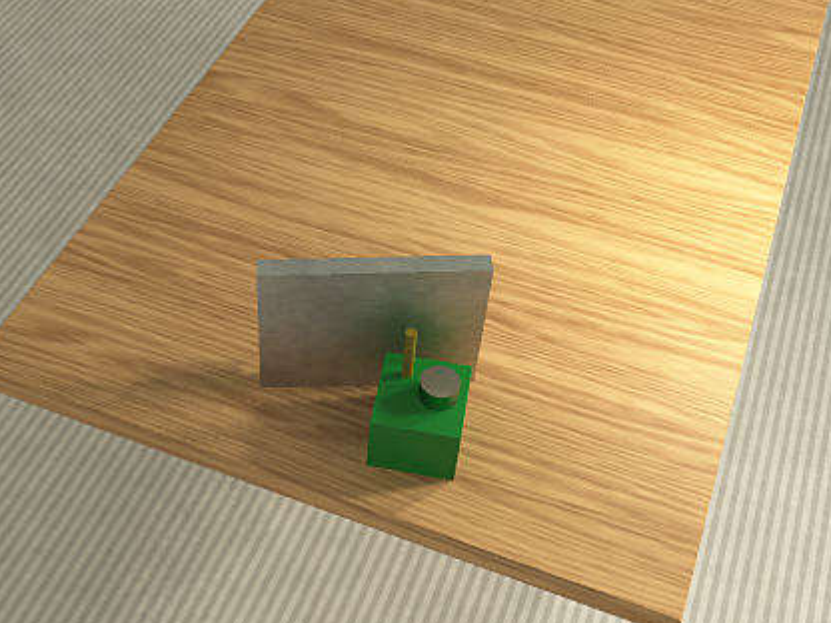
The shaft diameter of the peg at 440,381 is 38mm.
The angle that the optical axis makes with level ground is 47°.
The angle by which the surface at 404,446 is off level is 90°.
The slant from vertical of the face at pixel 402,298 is 0°.
